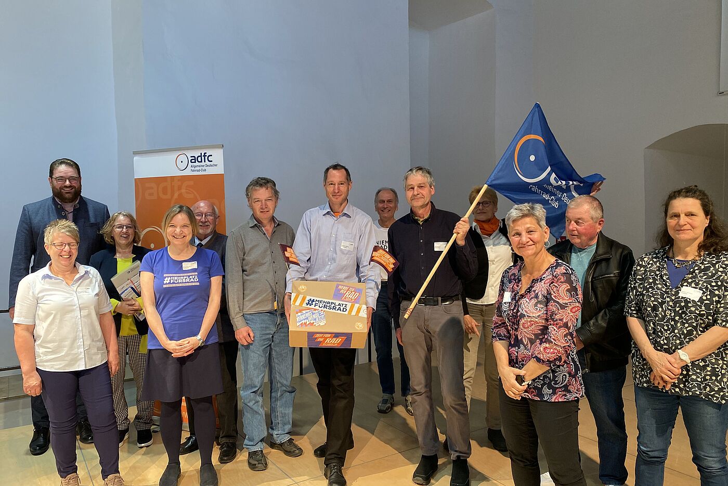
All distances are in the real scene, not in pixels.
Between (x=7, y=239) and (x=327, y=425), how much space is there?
152 inches

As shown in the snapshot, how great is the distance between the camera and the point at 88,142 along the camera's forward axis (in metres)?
5.34

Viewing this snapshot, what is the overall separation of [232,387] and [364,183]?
10.0ft

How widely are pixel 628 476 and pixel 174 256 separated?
2.89 m

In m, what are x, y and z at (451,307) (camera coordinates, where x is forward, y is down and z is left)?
(2.98, 0.36, -0.49)

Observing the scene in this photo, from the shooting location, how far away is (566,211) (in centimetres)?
280

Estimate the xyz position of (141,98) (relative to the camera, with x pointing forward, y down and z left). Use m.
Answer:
(4.93, -1.34, 2.05)

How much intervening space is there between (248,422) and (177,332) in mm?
803

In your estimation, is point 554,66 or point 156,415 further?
point 554,66

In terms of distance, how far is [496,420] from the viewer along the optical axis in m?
3.55

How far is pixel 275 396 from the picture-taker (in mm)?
3512

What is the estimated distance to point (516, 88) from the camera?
753cm

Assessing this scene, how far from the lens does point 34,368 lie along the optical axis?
9.14 ft

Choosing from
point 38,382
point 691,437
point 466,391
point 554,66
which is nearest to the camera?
point 691,437

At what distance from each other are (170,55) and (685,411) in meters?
4.78

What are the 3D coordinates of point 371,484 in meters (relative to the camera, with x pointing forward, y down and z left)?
(3.08, 1.39, -0.04)

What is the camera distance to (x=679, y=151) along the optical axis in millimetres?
6406

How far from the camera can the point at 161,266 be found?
2941mm

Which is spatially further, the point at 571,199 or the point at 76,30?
the point at 76,30

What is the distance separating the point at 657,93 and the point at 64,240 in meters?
6.17

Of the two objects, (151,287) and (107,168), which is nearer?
(151,287)

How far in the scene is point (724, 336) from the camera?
7.14 ft

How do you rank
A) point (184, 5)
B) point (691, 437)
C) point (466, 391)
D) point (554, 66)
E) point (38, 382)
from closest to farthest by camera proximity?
point (691, 437) → point (38, 382) → point (466, 391) → point (184, 5) → point (554, 66)
